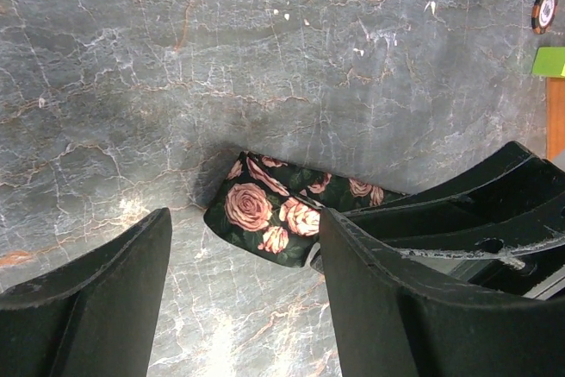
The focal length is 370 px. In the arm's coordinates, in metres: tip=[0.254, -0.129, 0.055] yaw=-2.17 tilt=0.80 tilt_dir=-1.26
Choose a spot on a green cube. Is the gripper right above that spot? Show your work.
Green cube: pixel (556, 58)
Where the gripper would land: (194, 186)
Error right in the image ≈ 0.354 m
Error up in the image ≈ 0.063 m
Image right, in the arm's axes = (cos(yaw), sin(yaw)) = (cos(-2.17), sin(-2.17)) = (-0.564, -0.826)
Image up, in the arm's axes = (-sin(yaw), cos(yaw)) = (0.826, -0.564)
Move = error right * image right + error up * image up = 0.354 * (-0.564, -0.826) + 0.063 * (0.826, -0.564) = (-0.148, -0.328) m
Target = tip + move = (0.254, -0.129) + (-0.148, -0.328) = (0.106, -0.457) m
Length of the move = sqrt((-0.148)^2 + (-0.328)^2) = 0.360 m
Lined up (within 0.02 m)? 0.360 >= 0.02, so no
